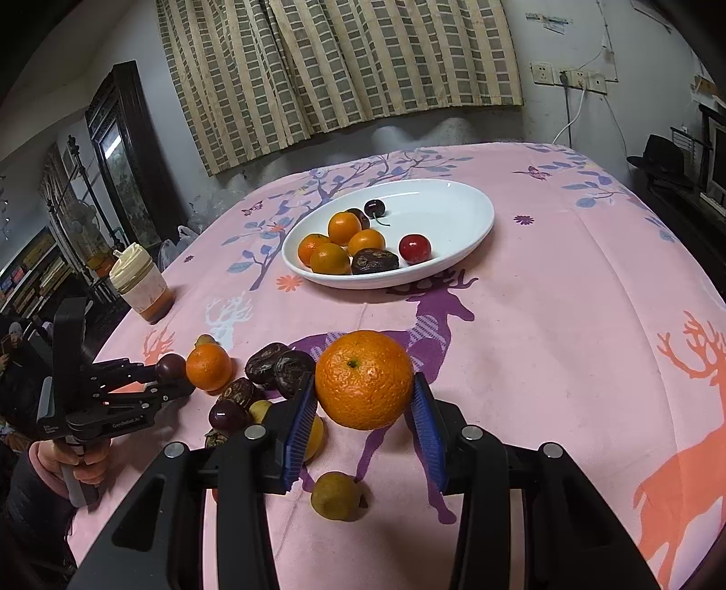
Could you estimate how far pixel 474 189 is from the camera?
315mm

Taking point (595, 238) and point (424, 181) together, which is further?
point (424, 181)

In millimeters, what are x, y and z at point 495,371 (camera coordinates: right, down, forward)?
(87, 42, 169)

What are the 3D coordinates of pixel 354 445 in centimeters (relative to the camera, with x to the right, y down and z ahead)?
(-0.6, 8.6, 16.1)

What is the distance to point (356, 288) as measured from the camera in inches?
9.80

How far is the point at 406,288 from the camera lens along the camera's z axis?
0.257 meters

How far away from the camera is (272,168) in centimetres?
113.4

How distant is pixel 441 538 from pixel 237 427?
5.44 inches

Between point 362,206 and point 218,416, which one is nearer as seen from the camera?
point 218,416

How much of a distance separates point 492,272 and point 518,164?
0.355m

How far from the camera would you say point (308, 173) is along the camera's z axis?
690mm

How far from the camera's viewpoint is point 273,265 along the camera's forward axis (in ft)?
1.193

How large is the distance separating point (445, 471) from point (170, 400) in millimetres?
256

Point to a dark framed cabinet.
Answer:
[123, 149]

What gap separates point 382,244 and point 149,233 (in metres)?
1.751

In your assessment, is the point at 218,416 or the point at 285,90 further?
the point at 285,90

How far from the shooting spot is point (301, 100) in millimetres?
782

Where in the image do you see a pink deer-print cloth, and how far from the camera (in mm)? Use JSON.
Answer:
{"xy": [567, 317], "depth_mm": 176}

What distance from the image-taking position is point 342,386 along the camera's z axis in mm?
104
